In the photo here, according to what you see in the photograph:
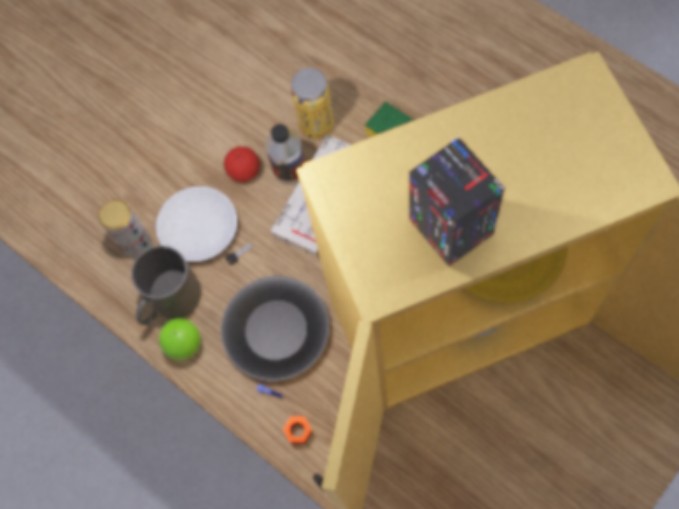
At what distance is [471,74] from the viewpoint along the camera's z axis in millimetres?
1621

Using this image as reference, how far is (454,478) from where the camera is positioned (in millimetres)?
1358

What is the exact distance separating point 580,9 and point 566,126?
1.74 meters

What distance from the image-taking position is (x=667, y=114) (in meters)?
1.56

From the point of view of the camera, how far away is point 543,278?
1.19 metres

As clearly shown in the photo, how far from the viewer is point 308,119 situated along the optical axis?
1527 mm

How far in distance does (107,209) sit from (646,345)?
2.879 ft

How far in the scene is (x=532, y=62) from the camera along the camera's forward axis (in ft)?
5.32

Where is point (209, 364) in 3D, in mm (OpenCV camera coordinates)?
(-215, 182, 1454)

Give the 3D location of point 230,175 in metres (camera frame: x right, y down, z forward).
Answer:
(-0.190, -0.136, 1.539)

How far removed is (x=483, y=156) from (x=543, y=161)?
68 mm

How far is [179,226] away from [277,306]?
232mm

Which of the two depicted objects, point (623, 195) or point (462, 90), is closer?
point (623, 195)

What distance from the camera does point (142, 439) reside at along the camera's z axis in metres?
2.22

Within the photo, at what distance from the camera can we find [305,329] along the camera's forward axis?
1.46 metres
